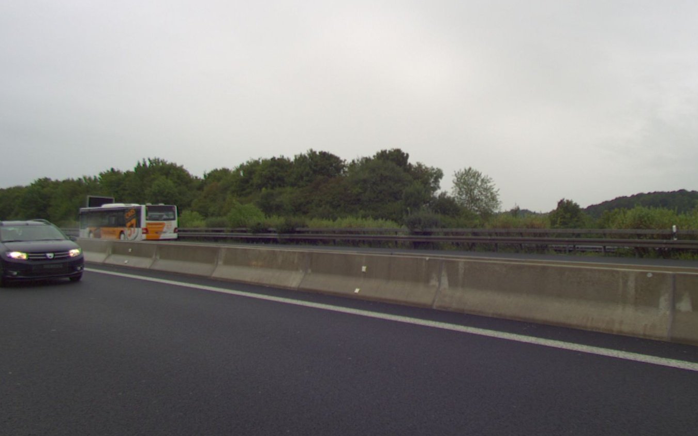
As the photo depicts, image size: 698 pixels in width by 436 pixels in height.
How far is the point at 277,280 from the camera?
11.5 metres

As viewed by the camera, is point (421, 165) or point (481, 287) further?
point (421, 165)

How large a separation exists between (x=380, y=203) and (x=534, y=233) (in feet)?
141

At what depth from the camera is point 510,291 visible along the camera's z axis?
746 centimetres

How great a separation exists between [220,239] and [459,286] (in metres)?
36.7

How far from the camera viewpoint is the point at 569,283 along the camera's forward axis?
6872 mm

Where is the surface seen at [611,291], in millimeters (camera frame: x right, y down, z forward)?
(3424, 932, 6460)

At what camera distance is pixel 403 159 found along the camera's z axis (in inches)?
2910

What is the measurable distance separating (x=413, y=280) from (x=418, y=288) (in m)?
0.20

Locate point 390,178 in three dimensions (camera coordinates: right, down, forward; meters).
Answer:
(5.55, -5.16, 68.12)

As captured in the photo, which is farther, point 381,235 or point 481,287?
point 381,235

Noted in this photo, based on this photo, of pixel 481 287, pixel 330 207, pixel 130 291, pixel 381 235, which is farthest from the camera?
pixel 330 207

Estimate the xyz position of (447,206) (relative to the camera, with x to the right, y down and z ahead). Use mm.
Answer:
(13127, -1481, 67510)

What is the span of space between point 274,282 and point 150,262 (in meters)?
6.36

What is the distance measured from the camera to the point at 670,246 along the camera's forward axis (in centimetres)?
1911

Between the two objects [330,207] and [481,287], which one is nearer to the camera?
[481,287]

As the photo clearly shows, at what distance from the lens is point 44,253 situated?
13852 millimetres

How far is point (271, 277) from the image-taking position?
38.3 feet

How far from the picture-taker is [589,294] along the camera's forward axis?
6.62 metres

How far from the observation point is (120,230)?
39.2m

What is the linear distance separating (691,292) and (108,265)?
17.1 m

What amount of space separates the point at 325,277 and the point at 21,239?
9812mm

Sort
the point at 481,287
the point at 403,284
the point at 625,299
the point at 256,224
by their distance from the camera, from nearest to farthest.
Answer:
the point at 625,299 < the point at 481,287 < the point at 403,284 < the point at 256,224
